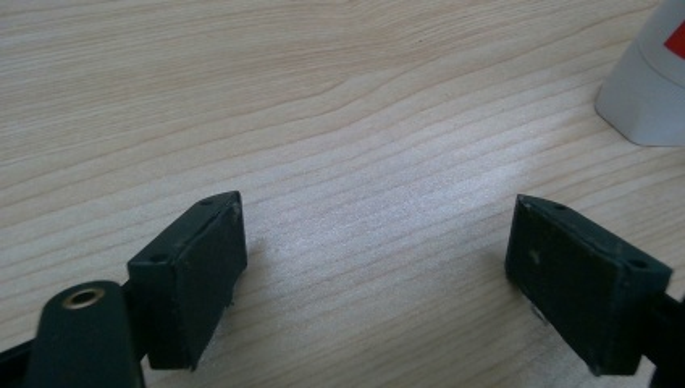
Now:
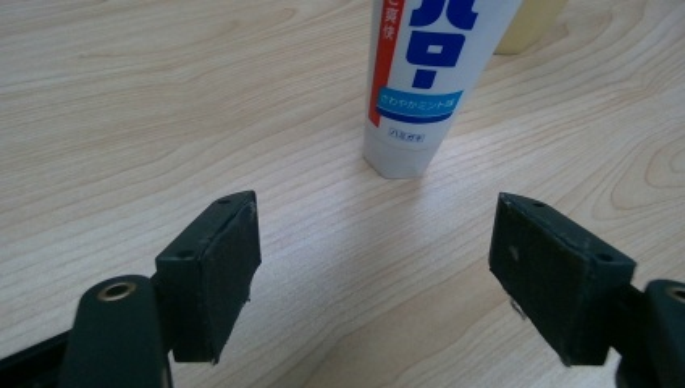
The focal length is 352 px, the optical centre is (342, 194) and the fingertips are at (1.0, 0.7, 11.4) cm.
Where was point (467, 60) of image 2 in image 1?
out of view
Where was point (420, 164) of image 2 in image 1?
out of view
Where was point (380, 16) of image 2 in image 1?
out of view
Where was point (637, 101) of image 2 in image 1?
out of view
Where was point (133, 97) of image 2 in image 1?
[283, 17]
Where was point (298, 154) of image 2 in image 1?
[505, 101]
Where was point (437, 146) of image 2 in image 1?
out of view
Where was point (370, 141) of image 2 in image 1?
[626, 87]
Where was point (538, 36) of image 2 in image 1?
out of view
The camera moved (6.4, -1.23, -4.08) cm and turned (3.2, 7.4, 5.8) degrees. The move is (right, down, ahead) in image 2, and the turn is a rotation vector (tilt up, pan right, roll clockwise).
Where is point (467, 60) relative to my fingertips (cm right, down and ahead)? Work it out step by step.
Same point in image 1: out of view, so can't triangulate
Depth ~ 11.9 cm
Right of the camera = (x - centre x) * depth / focal length = (467 - 342) * 11.9 / 352 = 4.2 cm
Down from the camera = (y - centre y) * depth / focal length = (60 - 194) * 11.9 / 352 = -4.5 cm
From the fingertips = (right, down, depth) - fingertips = (4.2, -4.5, 11.9) - (1.0, 0.7, 11.4) = (3.2, -5.2, 0.5) cm
Between the fingers? no
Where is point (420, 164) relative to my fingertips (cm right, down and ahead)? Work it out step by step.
Same point in image 1: out of view, so can't triangulate
Depth ~ 16.8 cm
Right of the camera = (x - centre x) * depth / focal length = (420 - 342) * 16.8 / 352 = 3.7 cm
Down from the camera = (y - centre y) * depth / focal length = (164 - 194) * 16.8 / 352 = -1.4 cm
From the fingertips = (right, down, depth) - fingertips = (3.7, -1.4, 16.8) - (1.0, 0.7, 11.4) = (2.7, -2.1, 5.4) cm
Between the fingers? no
